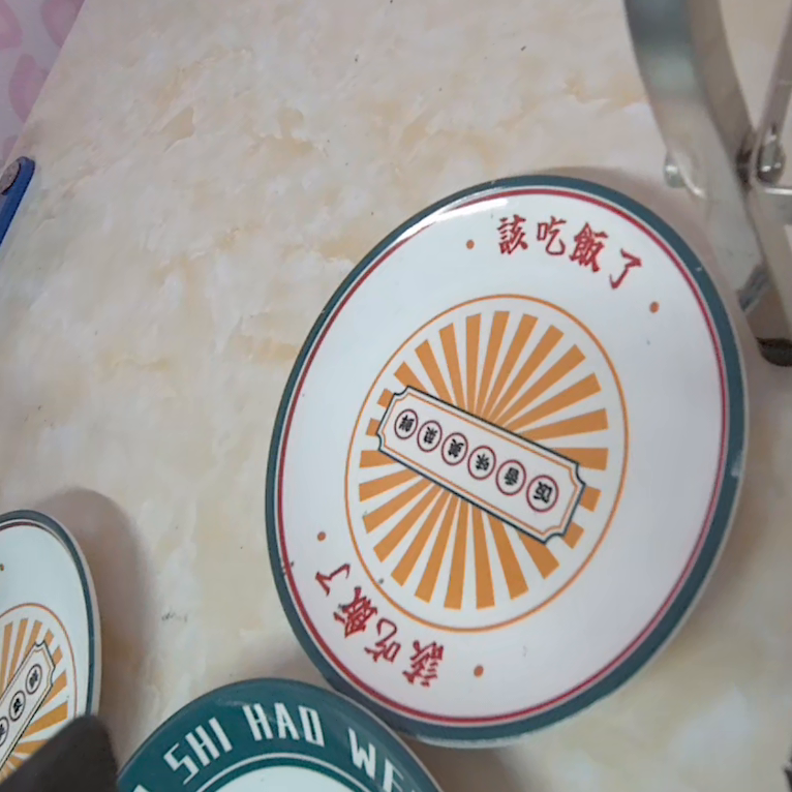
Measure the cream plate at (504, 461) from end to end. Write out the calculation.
Physical size ~ 17.3 cm
Opposite edges: (379, 713), (635, 201)
Apparent size = sqrt((635 - 379)**2 + (713 - 201)**2) = 572 px
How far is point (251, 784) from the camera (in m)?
0.242
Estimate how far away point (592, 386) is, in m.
0.229
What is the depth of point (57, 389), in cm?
42.8
